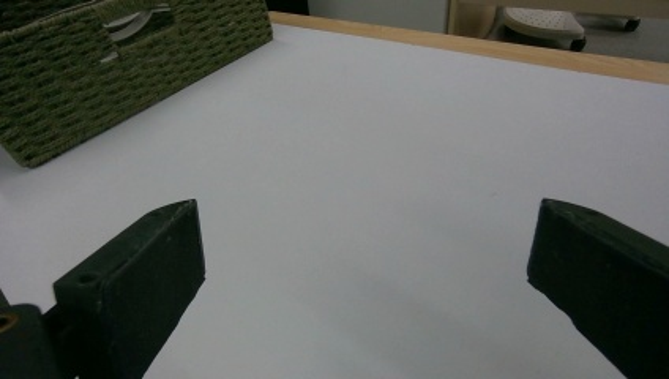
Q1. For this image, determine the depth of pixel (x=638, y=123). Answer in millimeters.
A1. 296 millimeters

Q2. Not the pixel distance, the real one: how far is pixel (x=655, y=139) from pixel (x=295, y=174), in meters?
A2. 0.300 meters

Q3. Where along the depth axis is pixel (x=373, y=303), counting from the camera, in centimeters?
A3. 21.1 centimeters

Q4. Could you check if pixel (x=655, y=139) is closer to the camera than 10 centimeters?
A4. No

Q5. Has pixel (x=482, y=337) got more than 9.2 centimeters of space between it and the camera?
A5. Yes

